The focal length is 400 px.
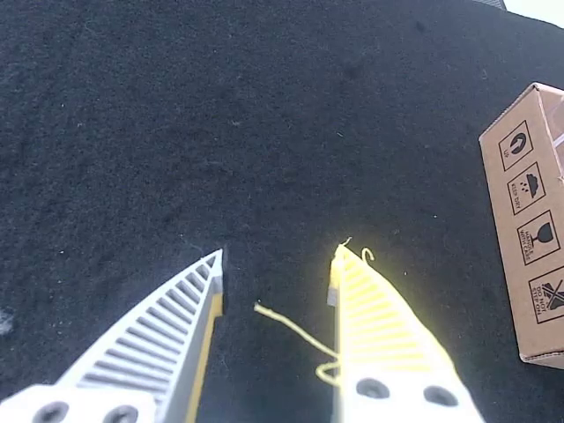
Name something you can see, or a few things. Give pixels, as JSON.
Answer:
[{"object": "loose yellow thread", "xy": [295, 327]}]

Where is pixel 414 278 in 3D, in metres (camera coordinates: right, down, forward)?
(0.076, 0.039, 0.216)

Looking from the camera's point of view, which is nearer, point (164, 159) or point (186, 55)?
point (164, 159)

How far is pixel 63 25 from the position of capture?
0.830ft

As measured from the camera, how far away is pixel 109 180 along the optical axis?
0.674 ft

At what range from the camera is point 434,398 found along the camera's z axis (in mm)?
78

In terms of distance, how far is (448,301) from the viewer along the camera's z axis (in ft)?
0.701

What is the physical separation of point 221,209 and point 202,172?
25mm

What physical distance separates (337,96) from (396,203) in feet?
0.284

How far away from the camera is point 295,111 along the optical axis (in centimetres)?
25.9

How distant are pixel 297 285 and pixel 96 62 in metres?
0.179

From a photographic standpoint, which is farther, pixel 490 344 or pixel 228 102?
pixel 228 102

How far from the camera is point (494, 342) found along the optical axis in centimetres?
20.8

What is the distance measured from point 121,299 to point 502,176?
0.228 meters

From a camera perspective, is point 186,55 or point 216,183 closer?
point 216,183

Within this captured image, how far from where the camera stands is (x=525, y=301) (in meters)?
0.212

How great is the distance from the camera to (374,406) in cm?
7.4

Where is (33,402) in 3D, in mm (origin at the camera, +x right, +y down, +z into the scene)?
(-41, 34, 69)
